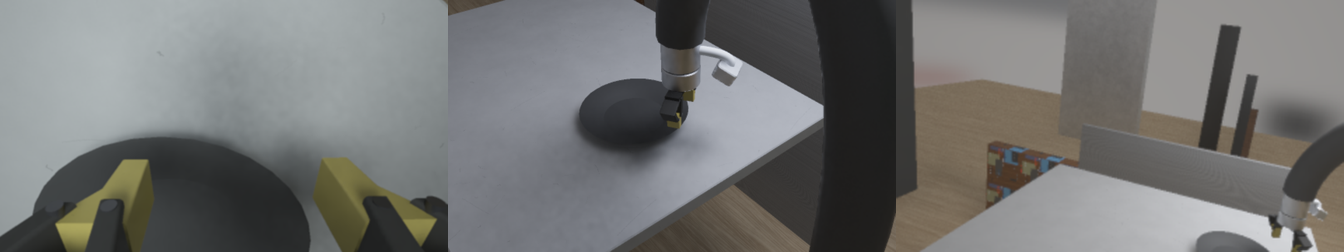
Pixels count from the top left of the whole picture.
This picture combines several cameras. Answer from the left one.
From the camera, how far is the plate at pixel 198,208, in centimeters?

About 19 cm

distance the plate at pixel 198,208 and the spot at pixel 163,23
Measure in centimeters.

About 13 cm

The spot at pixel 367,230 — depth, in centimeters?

About 7 cm

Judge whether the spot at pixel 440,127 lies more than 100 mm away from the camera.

Yes

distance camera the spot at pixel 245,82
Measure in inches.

About 6 in

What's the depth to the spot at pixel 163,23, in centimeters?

About 13 cm

